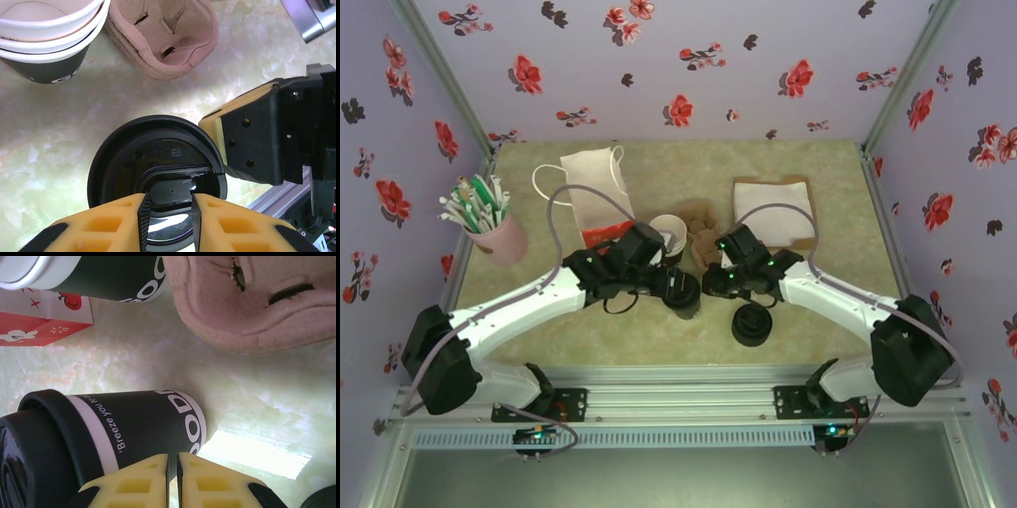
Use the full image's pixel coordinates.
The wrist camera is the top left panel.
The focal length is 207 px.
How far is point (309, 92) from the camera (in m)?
0.110
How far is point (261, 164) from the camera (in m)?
0.131
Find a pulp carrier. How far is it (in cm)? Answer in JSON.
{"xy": [168, 36], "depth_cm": 24.3}
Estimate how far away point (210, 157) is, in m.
0.132
